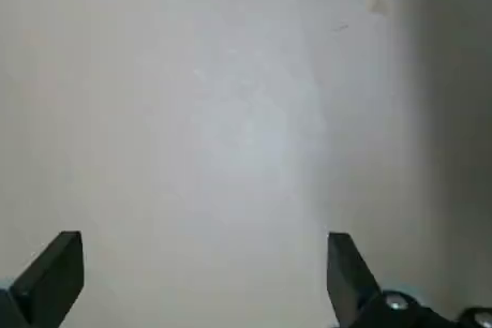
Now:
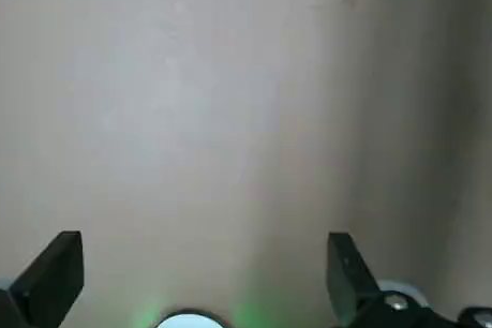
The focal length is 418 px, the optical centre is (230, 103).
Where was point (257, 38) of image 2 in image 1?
[287, 80]
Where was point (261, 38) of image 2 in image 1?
[290, 79]
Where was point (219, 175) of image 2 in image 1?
[292, 234]
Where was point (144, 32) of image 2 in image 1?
[170, 108]
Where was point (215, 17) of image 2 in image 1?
[236, 72]
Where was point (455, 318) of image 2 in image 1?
on the gripper
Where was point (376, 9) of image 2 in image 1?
[414, 7]
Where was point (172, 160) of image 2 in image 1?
[238, 229]
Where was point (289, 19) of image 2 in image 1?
[316, 50]
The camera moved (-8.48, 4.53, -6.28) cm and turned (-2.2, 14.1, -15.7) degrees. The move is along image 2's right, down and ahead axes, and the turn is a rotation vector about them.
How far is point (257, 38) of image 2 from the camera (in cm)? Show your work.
Match in image 1: (287, 80)
Lens distortion: small
With the camera's turn undone = (287, 80) rotated by (2.2, -14.1, 15.7) degrees = (191, 66)
Shift in x = 191 - 257 = -66 px
Pixels from centre = 191 - 230 = -39 px
Depth = (focal length × move right - pixels from centre × move ahead) / shift = (418 × (-8.48) - (-39) × (-6.28)) / (-66) = (-3544.64 - 244.92) / (-66) = -3789.56 / (-66) = 57.4 cm
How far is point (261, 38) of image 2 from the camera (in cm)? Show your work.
Match in image 1: (290, 79)
Lens distortion: small
With the camera's turn undone = (290, 79) rotated by (2.2, -14.1, 15.7) degrees = (194, 66)
Shift in x = 194 - 261 = -67 px
Pixels from centre = 194 - 230 = -36 px
Depth = (focal length × move right - pixels from centre × move ahead) / shift = (418 × (-8.48) - (-36) × (-6.28)) / (-67) = (-3544.64 - 226.08) / (-67) = -3770.72 / (-67) = 56.3 cm
